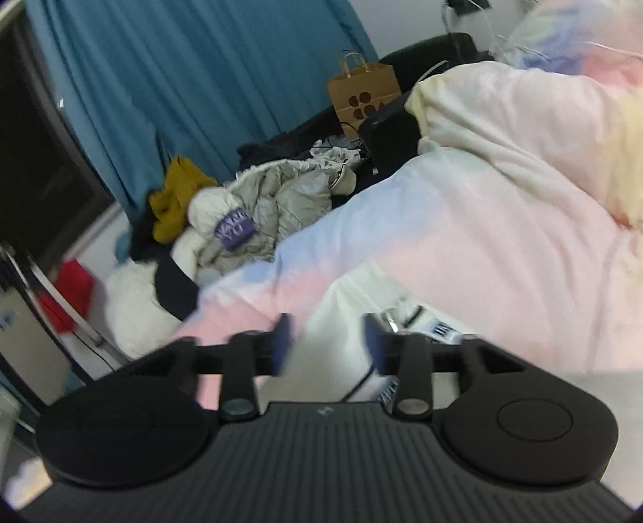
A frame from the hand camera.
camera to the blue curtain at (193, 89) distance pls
108.8 centimetres.
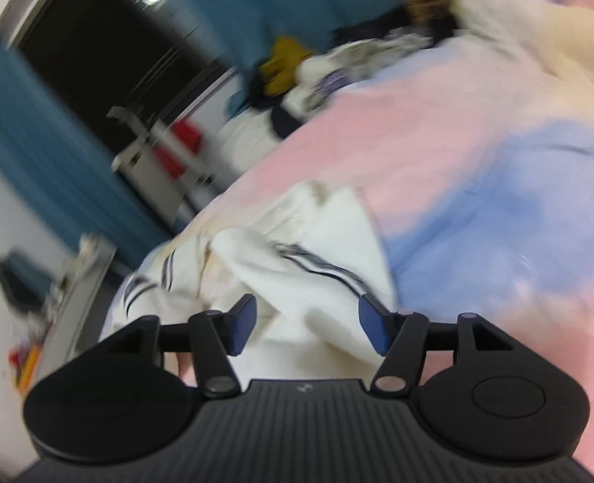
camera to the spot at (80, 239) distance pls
173.7 centimetres.
